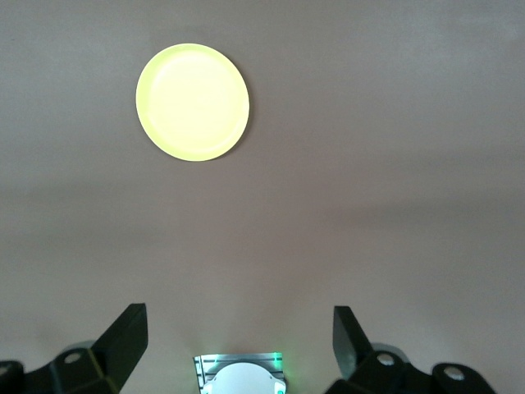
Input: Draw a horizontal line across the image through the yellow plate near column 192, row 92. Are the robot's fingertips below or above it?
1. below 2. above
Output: 1. below
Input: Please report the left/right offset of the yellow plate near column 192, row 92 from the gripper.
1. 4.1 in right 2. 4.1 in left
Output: 2. 4.1 in left
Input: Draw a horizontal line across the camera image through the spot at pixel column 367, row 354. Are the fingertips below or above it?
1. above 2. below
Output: 1. above
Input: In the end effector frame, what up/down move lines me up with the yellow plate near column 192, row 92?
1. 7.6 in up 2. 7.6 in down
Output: 1. 7.6 in up
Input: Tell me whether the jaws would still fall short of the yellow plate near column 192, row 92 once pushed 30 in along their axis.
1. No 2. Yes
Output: 1. No
